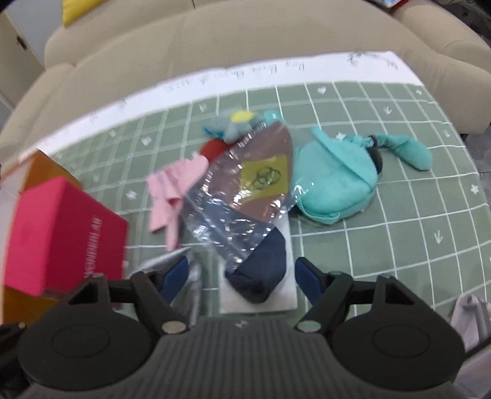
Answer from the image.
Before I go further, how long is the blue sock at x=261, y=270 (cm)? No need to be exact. 6 cm
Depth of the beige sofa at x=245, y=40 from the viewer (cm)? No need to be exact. 44 cm
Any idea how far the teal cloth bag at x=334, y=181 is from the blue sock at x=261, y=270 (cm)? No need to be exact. 11 cm
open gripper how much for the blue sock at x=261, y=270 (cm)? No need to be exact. 4 cm
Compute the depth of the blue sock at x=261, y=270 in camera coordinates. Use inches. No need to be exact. 7 in
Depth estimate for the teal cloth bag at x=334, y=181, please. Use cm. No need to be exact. 21 cm
